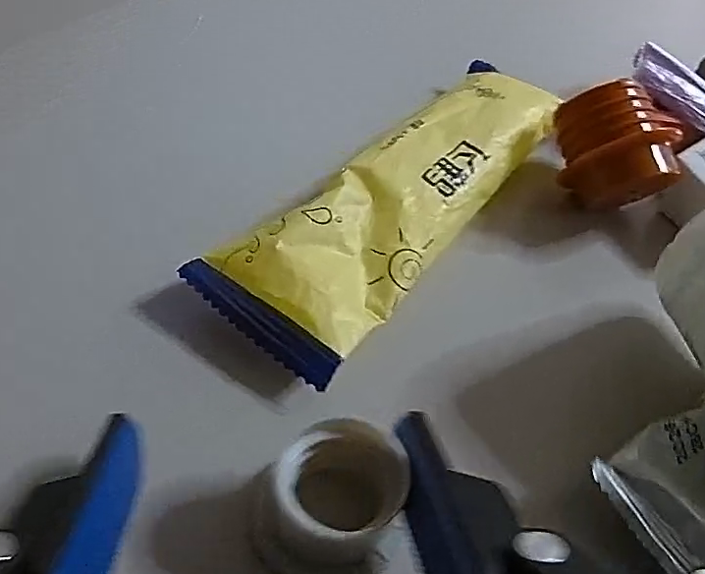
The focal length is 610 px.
**From the camera's viewpoint, is the surface at (320, 21) closer in than the surface at (244, 551)?**
no

**What's the camera's distance to the surface at (32, 213) in cm? Answer in a sentence.**
I'd estimate 17.5 centimetres.

**how far is it the surface at (244, 551) to the surface at (602, 285)
I need it in cm. Tell me briefly.**
Just about 12.5 centimetres.

**What's the range from the camera to the surface at (602, 285) in cm? Answer in a sentence.**
The depth is 17.2 centimetres.

**Could you estimate how far the surface at (698, 229) is from the camera in cm? Tell me briefly.**
Estimated at 12.0 centimetres.

**Estimate depth: the surface at (597, 9). I need it in cm. Tell me briefly.**
Depth: 31.4 centimetres.

**Compute the depth of the surface at (455, 40) in camera coordinates. I need it in cm. Tell me briefly.**
Estimated at 26.3 centimetres.

**The surface at (698, 229) to the surface at (32, 213), how far in cm? Tell me briefly.**
Looks like 18.8 centimetres.

